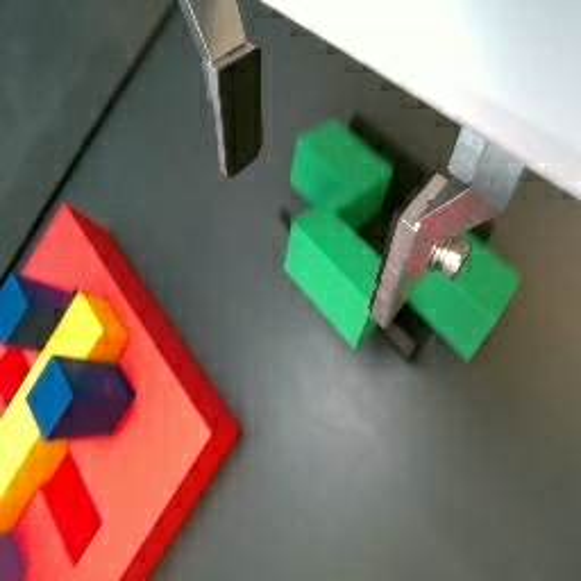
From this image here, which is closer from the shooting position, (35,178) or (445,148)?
(445,148)

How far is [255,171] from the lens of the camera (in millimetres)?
340

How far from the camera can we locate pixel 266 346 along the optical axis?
30.5cm

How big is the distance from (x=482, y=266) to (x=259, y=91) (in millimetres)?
160

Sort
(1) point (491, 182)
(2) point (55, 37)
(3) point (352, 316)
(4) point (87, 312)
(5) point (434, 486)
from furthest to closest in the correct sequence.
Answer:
(2) point (55, 37) > (4) point (87, 312) > (5) point (434, 486) > (3) point (352, 316) > (1) point (491, 182)

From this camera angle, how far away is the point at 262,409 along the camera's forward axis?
0.972 ft

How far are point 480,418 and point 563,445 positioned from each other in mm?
49

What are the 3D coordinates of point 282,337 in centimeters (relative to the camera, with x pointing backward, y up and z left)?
(-30.2, -2.8, 0.1)

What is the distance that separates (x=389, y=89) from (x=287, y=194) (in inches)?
4.42

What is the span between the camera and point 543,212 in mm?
255

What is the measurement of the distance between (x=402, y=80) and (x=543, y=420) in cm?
23.7

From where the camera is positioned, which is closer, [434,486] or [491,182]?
[491,182]

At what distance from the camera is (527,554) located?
8.79 inches

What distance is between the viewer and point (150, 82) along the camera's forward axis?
16.01 inches

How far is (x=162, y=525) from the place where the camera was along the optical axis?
26.4 cm

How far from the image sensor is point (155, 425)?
0.867 ft

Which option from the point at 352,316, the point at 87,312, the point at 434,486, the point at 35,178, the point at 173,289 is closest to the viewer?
the point at 352,316

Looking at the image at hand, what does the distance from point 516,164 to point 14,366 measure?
16.36 inches

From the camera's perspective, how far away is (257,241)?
0.33m

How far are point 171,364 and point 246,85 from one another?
0.583 ft

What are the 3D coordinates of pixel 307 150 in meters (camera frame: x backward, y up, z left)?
(-0.259, 0.078, -0.017)

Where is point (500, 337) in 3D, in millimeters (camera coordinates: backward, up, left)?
(-249, -23, -153)

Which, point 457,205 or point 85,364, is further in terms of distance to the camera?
point 85,364
